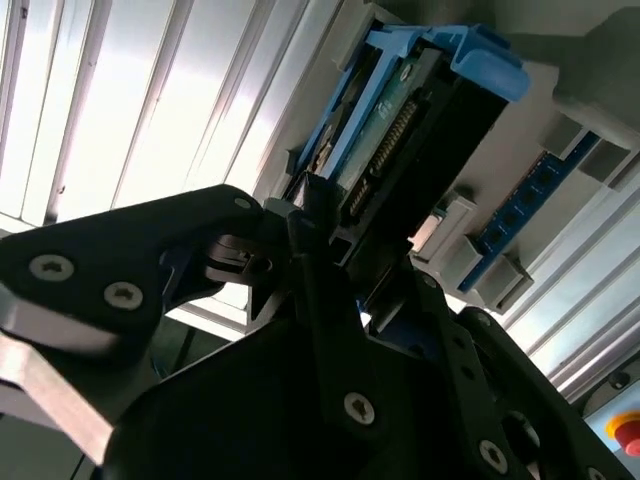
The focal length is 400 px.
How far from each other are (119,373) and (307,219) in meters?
0.067

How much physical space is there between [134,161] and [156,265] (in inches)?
8.51

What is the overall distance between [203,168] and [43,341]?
21.7 cm

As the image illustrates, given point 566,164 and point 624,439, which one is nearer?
point 566,164

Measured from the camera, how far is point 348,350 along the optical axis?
76 mm

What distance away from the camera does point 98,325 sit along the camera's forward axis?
0.062 metres

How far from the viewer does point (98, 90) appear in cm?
24.2

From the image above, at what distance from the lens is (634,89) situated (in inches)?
4.08

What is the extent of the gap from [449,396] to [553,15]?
0.764 feet

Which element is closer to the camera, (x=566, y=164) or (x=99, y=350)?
(x=99, y=350)

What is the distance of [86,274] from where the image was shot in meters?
0.069

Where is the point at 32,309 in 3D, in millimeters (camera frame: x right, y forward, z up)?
(-44, 60, -11)

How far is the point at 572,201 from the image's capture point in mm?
273

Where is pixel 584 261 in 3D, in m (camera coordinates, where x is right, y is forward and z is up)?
(0.207, 0.305, -0.018)

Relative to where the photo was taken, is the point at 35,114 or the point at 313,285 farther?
the point at 35,114

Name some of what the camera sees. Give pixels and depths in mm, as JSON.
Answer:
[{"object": "memory stick", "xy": [530, 200], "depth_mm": 250}, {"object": "disk", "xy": [400, 130], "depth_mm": 105}]

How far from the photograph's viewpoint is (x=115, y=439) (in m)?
0.055

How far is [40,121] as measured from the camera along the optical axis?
0.826 ft
